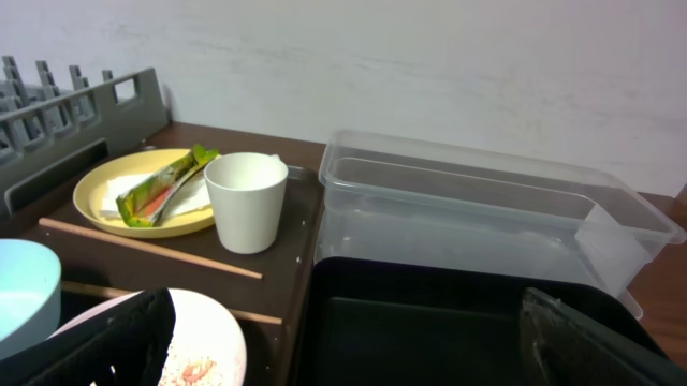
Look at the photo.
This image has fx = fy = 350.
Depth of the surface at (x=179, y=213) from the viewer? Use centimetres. It's roughly 39.0 cm from the lens.
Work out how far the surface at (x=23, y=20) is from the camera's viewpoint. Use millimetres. About 576 mm.
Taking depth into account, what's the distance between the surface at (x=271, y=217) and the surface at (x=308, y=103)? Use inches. Just about 12.1 in.
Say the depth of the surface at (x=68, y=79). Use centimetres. Roughly 61.4 cm from the viewpoint.
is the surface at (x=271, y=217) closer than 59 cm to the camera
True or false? true
